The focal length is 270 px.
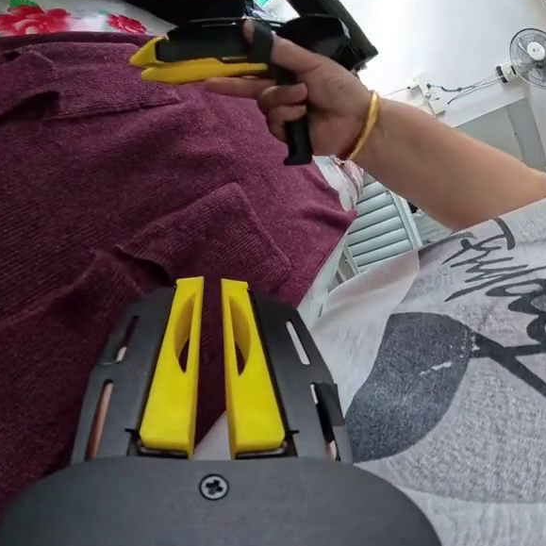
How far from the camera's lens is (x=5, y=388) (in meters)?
0.148

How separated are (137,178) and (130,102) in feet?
0.564

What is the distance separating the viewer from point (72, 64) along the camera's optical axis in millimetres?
288

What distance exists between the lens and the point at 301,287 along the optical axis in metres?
0.578

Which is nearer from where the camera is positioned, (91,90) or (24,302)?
(24,302)

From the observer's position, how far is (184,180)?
0.424 meters

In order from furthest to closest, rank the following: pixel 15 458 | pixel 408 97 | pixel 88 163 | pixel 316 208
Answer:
pixel 408 97 → pixel 316 208 → pixel 88 163 → pixel 15 458

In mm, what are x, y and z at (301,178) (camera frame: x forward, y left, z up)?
(814, -95, 293)

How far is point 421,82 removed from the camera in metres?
2.471

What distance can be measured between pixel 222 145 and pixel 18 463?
2.042 feet

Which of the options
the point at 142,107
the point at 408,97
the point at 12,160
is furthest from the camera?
the point at 408,97

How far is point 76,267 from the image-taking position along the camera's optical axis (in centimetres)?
24.8

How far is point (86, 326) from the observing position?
0.749ft

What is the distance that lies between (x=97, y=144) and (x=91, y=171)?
52 mm

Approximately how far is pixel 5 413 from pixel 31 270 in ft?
0.501

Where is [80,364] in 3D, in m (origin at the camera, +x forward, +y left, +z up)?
(0.215, 0.193, -0.094)

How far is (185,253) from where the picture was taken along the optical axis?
1.217 feet

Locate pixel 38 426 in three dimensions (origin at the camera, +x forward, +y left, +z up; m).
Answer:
(0.161, 0.216, -0.149)

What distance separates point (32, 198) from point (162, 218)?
18.6 centimetres

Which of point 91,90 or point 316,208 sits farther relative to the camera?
point 316,208

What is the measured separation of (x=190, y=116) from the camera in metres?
0.479

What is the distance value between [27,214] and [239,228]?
1.145ft

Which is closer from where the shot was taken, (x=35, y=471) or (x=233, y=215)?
(x=35, y=471)
